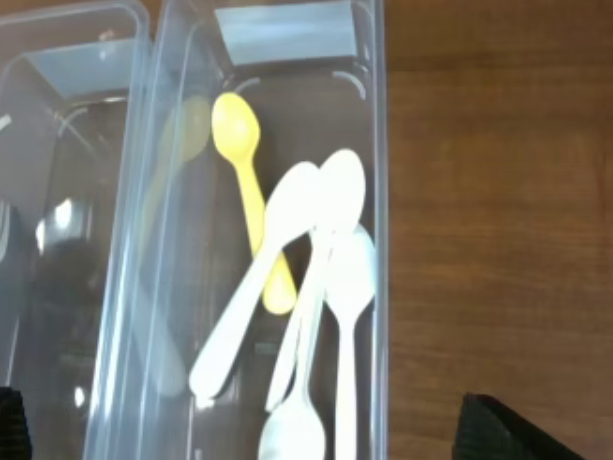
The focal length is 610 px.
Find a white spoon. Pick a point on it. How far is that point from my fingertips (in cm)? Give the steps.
Where the fingertips would meet: pixel (238, 421), depth ~ 9.5 cm
White spoon: pixel (293, 207), depth ~ 38.3 cm
Forward = object depth - fingertip depth = 38.3 - 9.5 = 28.8 cm
Right of the fingertips ~ 3.4 cm
Down from the fingertips ~ -2.9 cm
Straight-line distance = sqrt(forward**2 + right**2 + down**2) = sqrt(28.8**2 + 3.4**2 + (-2.9)**2) = 29.1 cm
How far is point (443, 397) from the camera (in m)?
0.343
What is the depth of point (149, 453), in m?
0.360
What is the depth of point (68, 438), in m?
0.393
